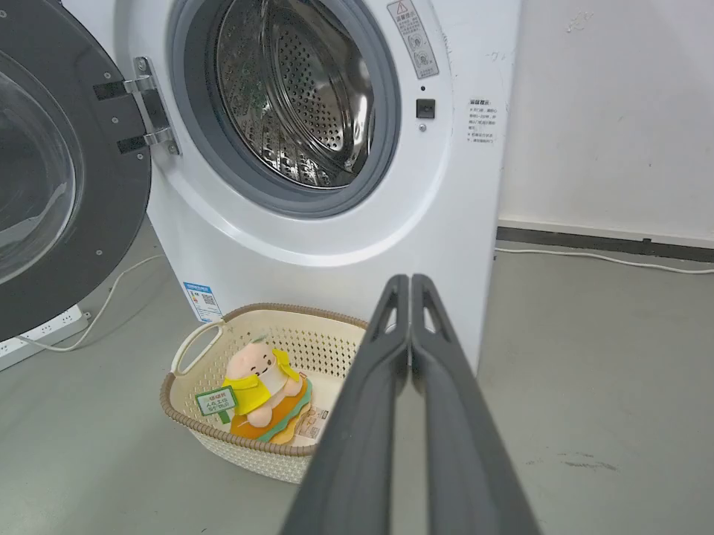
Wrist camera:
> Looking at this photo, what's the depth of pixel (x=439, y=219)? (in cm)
I'd estimate 47.8 cm.
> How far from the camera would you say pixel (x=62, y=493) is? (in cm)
Looks like 60.4 cm.
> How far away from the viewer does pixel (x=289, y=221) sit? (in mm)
The camera is 608 mm from pixel (x=289, y=221).
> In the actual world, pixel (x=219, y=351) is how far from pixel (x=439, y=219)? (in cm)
Estimated: 43.2 cm.
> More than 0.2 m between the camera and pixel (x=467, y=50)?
Yes.
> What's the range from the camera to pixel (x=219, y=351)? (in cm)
Estimated at 64.9 cm.
